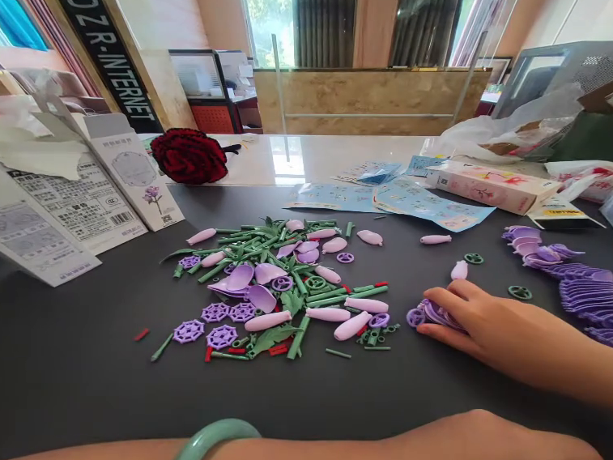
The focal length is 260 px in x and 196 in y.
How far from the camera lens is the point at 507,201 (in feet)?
1.41

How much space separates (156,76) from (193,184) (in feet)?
8.09

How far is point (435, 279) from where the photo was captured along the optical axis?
11.88 inches

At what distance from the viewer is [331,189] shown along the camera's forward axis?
1.821 ft

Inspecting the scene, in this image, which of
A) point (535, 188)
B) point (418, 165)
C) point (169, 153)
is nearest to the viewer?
point (535, 188)

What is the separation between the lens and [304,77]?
2.06 meters

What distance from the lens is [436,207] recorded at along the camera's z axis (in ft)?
1.50

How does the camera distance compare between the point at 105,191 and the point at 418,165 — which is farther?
the point at 418,165

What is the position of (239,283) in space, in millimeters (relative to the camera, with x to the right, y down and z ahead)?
(-77, 83, 303)

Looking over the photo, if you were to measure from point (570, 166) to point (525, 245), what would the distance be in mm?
388

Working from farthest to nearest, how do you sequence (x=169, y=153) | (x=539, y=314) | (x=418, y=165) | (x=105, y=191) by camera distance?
(x=418, y=165) → (x=169, y=153) → (x=105, y=191) → (x=539, y=314)

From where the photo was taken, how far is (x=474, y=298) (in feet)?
0.70

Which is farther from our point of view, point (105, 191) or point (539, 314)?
point (105, 191)

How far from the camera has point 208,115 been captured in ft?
10.05

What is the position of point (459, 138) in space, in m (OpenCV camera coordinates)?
(0.489, -0.389, 0.789)

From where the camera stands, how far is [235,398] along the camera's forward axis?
211 mm

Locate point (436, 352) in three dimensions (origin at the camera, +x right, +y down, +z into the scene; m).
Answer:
(0.120, 0.150, 0.222)

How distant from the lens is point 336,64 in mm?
2102

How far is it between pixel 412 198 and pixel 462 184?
105mm

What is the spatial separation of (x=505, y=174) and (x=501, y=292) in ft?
1.12

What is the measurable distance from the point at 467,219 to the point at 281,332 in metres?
0.38

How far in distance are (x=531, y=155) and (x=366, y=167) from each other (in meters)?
0.49

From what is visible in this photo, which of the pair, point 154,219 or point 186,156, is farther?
point 186,156
